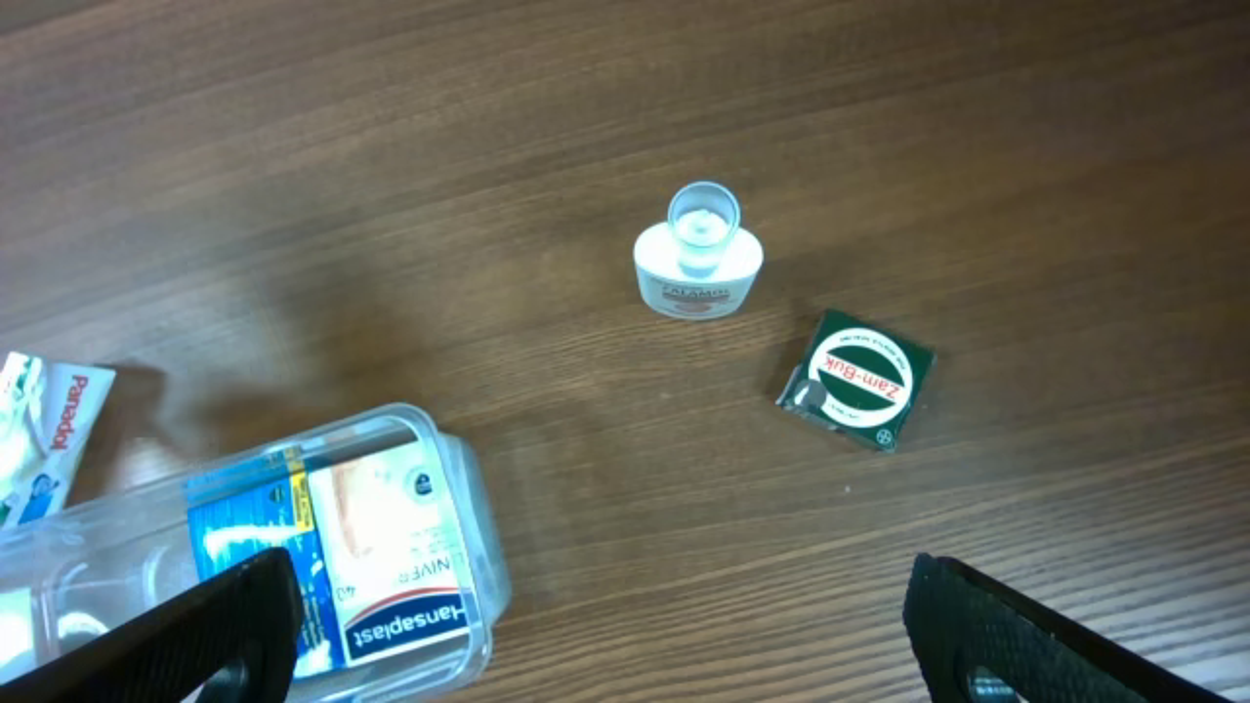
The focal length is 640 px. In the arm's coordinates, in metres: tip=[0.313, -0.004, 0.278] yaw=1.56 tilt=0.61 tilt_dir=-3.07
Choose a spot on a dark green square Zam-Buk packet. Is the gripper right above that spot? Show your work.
Dark green square Zam-Buk packet: at (852, 389)
Where the gripper would land: (648, 494)
Gap right in the picture ≈ 0.115 m
Gap up in the picture ≈ 0.060 m
Picture right, in the arm's axes = (cos(yaw), sin(yaw)) = (cos(1.56), sin(1.56)) = (0.011, 1.000)
Picture up, in the arm's axes = (-sin(yaw), cos(yaw)) = (-1.000, 0.011)
Move = gap right * picture right + gap up * picture up = 0.115 * (0.011, 1.000) + 0.060 * (-1.000, 0.011) = (-0.059, 0.116) m
Goal = tip + move = (0.313, -0.004) + (-0.059, 0.116) = (0.254, 0.112) m
Distance to move = sqrt((-0.059)^2 + 0.116^2) = 0.130 m
Lined up (within 0.02 m)? 0.130 >= 0.02, so no
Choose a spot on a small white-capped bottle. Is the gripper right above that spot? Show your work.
Small white-capped bottle: at (696, 252)
Where the gripper would land: (648, 494)
Gap right in the picture ≈ 0.024 m
Gap up in the picture ≈ 0.111 m
Picture right, in the arm's axes = (cos(yaw), sin(yaw)) = (cos(1.56), sin(1.56)) = (0.011, 1.000)
Picture up, in the arm's axes = (-sin(yaw), cos(yaw)) = (-1.000, 0.011)
Move = gap right * picture right + gap up * picture up = 0.024 * (0.011, 1.000) + 0.111 * (-1.000, 0.011) = (-0.111, 0.025) m
Goal = tip + move = (0.313, -0.004) + (-0.111, 0.025) = (0.202, 0.021) m
Distance to move = sqrt((-0.111)^2 + 0.025^2) = 0.114 m
Lined up (within 0.02 m)? 0.114 >= 0.02, so no
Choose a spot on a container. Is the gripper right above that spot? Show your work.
Container: at (393, 543)
Where the gripper would land: (648, 494)
Gap right in the picture ≈ -0.138 m
Gap up in the picture ≈ -0.027 m
Picture right, in the arm's axes = (cos(yaw), sin(yaw)) = (cos(1.56), sin(1.56)) = (0.011, 1.000)
Picture up, in the arm's axes = (-sin(yaw), cos(yaw)) = (-1.000, 0.011)
Move = gap right * picture right + gap up * picture up = -0.138 * (0.011, 1.000) + (-0.027) * (-1.000, 0.011) = (0.025, -0.138) m
Goal = tip + move = (0.313, -0.004) + (0.025, -0.138) = (0.338, -0.142) m
Distance to move = sqrt(0.025^2 + (-0.138)^2) = 0.140 m
Lined up (within 0.02 m)? 0.140 >= 0.02, so no
